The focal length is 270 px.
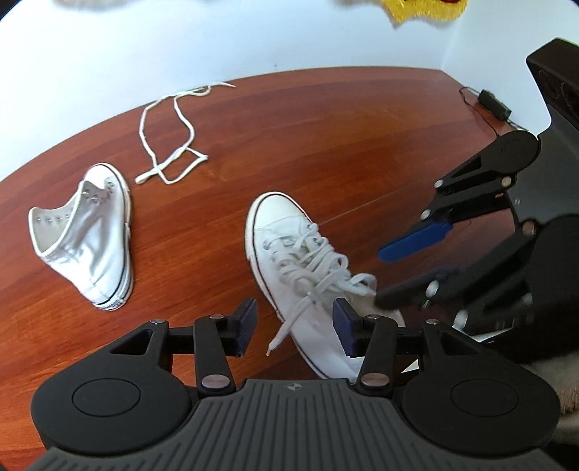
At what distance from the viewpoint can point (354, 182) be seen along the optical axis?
43.3 cm

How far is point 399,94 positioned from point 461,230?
1.563ft

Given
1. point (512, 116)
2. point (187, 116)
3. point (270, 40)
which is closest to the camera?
point (187, 116)

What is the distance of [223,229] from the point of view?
35.5 cm

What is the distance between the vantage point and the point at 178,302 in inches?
11.55

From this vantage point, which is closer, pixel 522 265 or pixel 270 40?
pixel 522 265

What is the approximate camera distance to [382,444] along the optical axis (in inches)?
1.45

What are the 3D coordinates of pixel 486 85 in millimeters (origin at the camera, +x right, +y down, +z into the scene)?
(798, -641, 795)

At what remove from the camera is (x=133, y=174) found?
390 mm

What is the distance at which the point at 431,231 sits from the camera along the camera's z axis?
0.16 metres

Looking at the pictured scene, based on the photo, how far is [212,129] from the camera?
18.49 inches

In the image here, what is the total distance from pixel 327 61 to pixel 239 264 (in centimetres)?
68.8

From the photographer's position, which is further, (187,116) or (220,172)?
(187,116)

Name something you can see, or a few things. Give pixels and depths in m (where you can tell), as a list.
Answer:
- unlaced white shoe (91, 236): 0.231 m
- wooden table (326, 145): 0.476 m
- laced white high-top shoe (290, 254): 0.274 m
- loose white lace (192, 134)

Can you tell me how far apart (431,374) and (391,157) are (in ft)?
1.62

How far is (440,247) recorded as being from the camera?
15.25 inches

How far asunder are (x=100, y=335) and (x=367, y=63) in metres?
1.00

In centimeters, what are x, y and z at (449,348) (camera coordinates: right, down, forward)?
(5.4, 3.9, 7.8)
